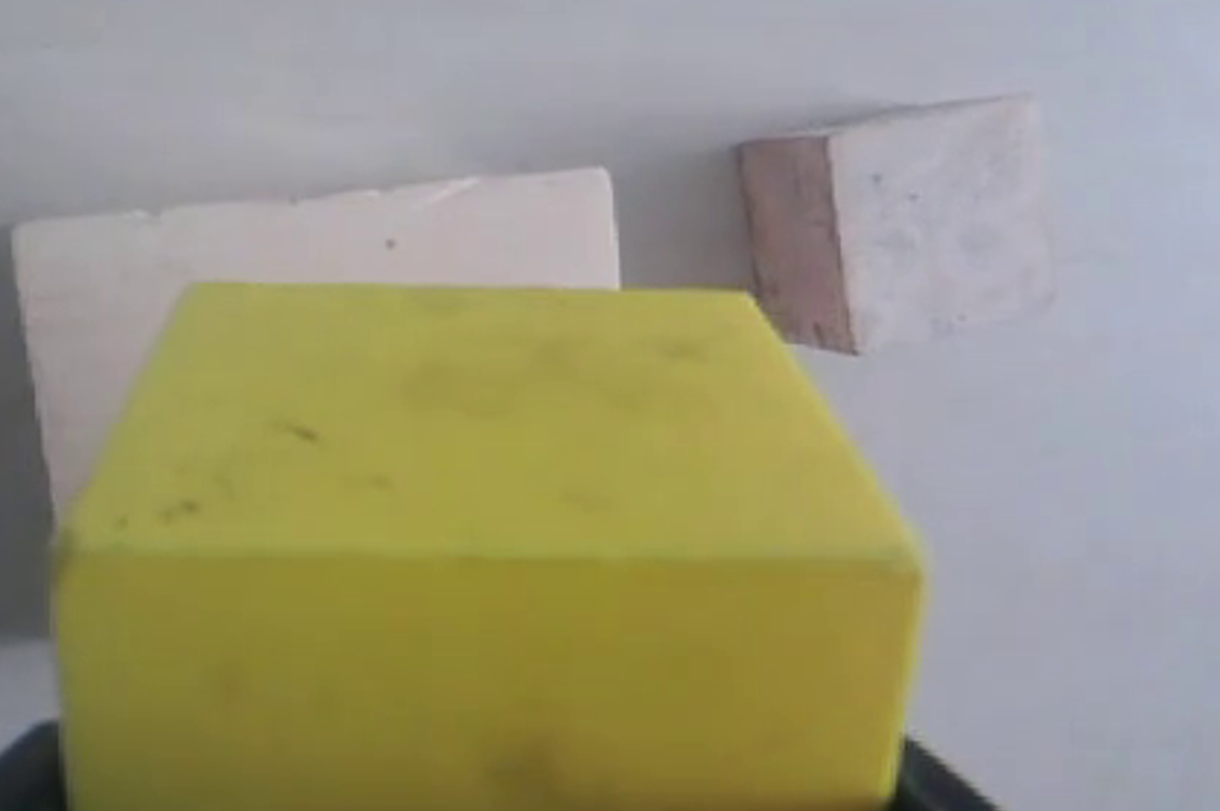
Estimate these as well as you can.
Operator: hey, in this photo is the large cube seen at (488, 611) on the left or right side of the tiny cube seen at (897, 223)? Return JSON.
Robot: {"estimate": "left"}
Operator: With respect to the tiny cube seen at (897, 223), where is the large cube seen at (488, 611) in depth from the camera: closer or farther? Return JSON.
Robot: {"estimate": "closer"}
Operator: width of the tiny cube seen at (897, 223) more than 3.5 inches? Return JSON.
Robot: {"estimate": false}
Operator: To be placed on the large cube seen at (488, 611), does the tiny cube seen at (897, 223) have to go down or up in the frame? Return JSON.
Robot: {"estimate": "down"}
